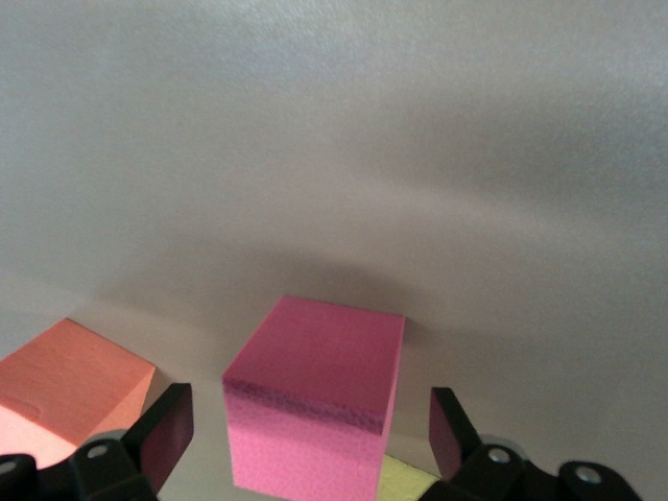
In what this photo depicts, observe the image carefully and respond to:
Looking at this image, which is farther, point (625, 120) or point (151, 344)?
point (151, 344)

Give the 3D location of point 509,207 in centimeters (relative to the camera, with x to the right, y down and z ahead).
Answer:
(6.6, -1.8, 15.5)

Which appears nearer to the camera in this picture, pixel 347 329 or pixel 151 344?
pixel 347 329

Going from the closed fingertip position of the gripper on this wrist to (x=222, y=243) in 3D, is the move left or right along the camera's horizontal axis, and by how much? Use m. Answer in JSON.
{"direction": "left", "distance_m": 0.044}

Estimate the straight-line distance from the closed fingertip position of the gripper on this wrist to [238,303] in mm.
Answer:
67

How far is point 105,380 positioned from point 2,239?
0.320ft

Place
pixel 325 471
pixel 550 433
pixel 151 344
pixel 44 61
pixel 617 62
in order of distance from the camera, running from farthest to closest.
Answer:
pixel 151 344 → pixel 550 433 → pixel 44 61 → pixel 325 471 → pixel 617 62

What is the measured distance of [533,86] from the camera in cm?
13.6

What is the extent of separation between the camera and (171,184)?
0.603 feet

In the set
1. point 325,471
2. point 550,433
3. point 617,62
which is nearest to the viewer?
point 617,62

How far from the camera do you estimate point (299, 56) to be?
149 millimetres

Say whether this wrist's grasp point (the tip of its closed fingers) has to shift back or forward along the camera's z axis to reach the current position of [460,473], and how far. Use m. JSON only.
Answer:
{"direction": "back", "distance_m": 0.067}

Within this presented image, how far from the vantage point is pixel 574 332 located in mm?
169

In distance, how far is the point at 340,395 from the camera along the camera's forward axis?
0.139 m

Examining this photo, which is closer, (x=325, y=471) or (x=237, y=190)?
(x=325, y=471)

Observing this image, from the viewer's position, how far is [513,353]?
18.0 centimetres

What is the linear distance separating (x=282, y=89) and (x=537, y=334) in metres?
0.147

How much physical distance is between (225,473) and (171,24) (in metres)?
0.258

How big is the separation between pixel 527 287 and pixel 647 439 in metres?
0.096

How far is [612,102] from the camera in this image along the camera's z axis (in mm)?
133

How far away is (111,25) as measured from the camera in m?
0.160

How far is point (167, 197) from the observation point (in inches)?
7.37

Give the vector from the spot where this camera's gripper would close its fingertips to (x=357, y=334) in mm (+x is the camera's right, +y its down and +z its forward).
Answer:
(19, -29, 6)

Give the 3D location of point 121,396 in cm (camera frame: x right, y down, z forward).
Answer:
(-11.6, 7.6, 21.5)

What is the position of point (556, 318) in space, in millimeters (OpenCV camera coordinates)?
(92, 27, 169)

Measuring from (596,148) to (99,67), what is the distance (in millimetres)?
197

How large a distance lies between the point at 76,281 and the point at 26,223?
0.127 feet
